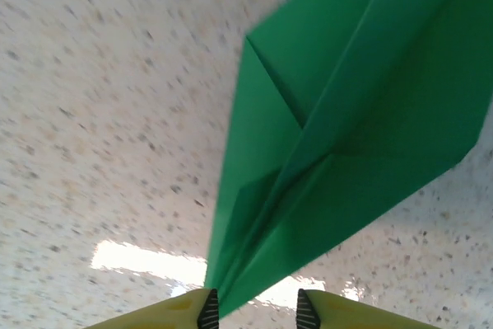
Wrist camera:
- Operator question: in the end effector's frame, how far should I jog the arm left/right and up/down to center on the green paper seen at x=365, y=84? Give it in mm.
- Move 43 millimeters right and 51 millimeters up.
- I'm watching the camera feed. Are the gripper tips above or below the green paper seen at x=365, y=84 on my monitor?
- The gripper tips appear below the green paper seen at x=365, y=84 in the picture.
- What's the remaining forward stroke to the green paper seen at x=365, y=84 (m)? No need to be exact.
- Estimated 0.06 meters.
